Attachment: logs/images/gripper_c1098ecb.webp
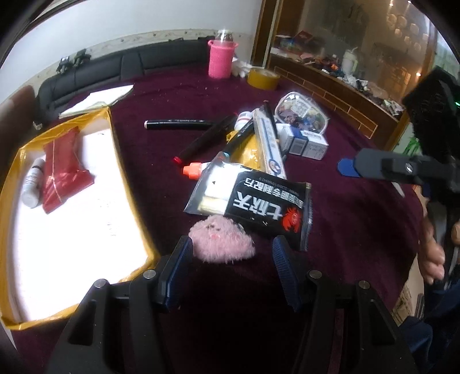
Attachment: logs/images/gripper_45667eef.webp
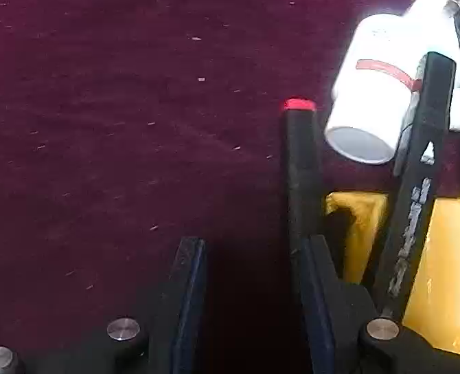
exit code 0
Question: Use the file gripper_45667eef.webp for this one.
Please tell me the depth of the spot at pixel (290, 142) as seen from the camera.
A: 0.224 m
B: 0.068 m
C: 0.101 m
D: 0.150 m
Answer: D

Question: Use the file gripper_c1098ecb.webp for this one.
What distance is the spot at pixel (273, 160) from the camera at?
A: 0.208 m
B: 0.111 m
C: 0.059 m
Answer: A

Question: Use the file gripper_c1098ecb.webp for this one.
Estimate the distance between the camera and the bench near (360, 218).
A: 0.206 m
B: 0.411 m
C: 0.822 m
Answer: A

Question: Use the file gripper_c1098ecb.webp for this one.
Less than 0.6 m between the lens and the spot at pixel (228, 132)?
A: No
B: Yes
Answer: B

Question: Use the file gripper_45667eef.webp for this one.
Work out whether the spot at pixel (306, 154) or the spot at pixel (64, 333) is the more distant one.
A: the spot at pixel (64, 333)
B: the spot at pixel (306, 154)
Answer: B

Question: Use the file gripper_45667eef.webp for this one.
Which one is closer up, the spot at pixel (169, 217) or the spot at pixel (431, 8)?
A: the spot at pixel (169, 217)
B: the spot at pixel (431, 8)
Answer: A

